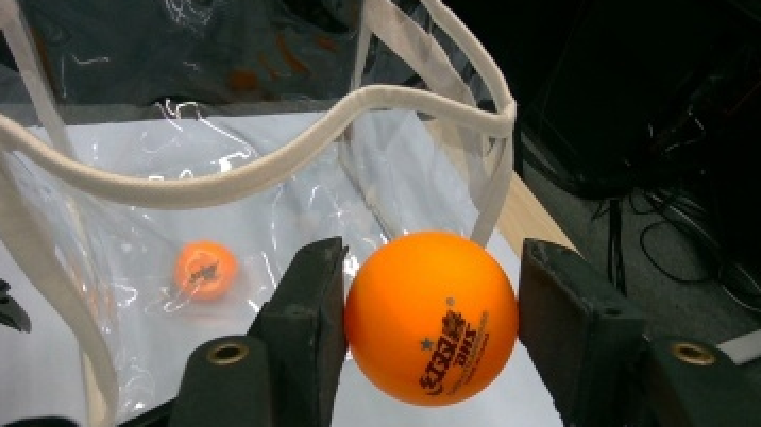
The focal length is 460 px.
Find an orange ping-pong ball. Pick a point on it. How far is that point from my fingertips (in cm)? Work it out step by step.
Where the fingertips would meet: at (431, 274), depth ~ 11.2 cm
Orange ping-pong ball: at (205, 270), depth ~ 30.9 cm
Ahead = object depth - fingertip depth = 30.9 - 11.2 = 19.7 cm
Right of the fingertips ~ -13.6 cm
Down from the fingertips ~ 0.9 cm
Straight-line distance = sqrt(ahead**2 + right**2 + down**2) = sqrt(19.7**2 + (-13.6)**2 + 0.9**2) = 24.0 cm
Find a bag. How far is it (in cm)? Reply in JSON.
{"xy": [258, 124], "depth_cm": 46.0}
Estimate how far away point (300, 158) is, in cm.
15.4
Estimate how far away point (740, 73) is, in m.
1.524
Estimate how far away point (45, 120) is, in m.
0.302
